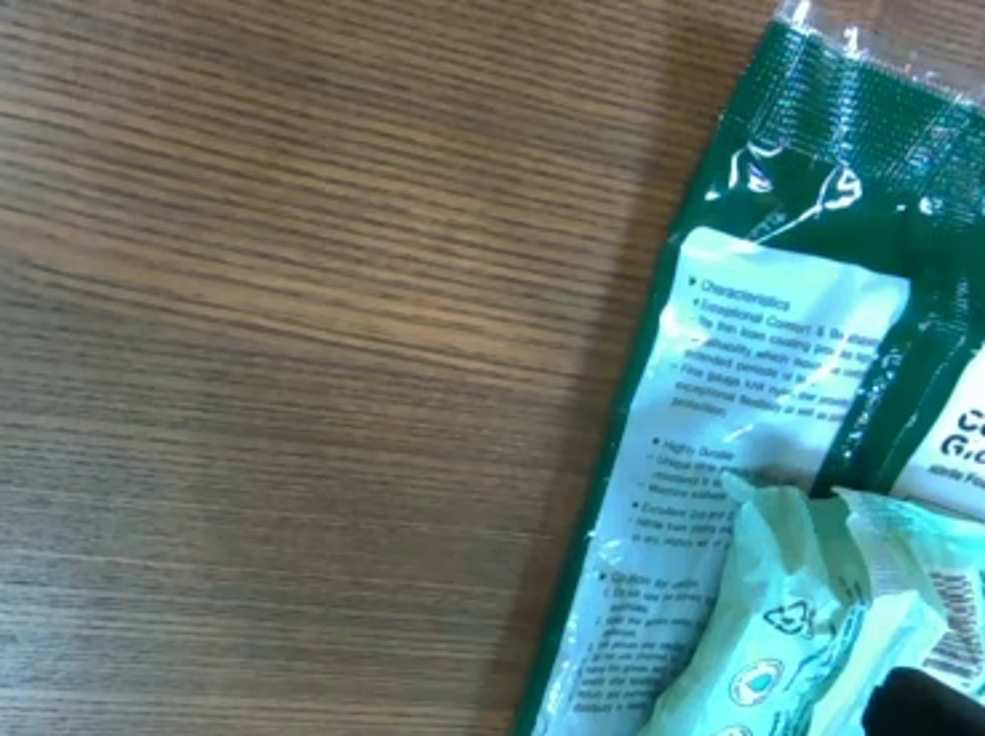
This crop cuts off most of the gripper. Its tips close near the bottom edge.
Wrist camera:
**Question:** My camera shows the package at (948, 273); should I move up or down in this frame to point straight at it?
**Answer:** Head up to aim at the package at (948, 273).

**Question:** How far off is the barcode at (959, 654) from the hand's fingertips?
**Answer:** 5.8 inches away.

**Question:** What's the left-right separation from the fingertips to the package at (948, 273)?
**Answer:** My estimate is 4.5 inches to the right.

